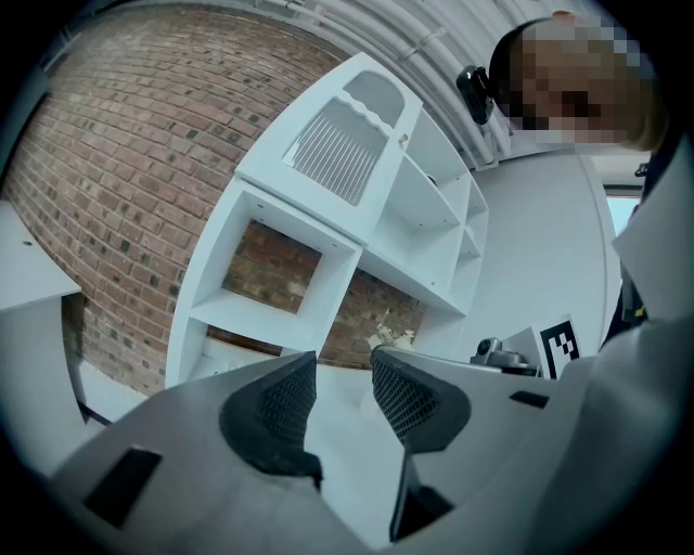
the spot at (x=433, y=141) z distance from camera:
55 cm
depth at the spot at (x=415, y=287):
57 cm
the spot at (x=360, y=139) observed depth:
33 cm
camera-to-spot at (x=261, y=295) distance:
56 cm
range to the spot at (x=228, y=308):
32 cm
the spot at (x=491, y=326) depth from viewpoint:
83 cm
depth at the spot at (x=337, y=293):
35 cm
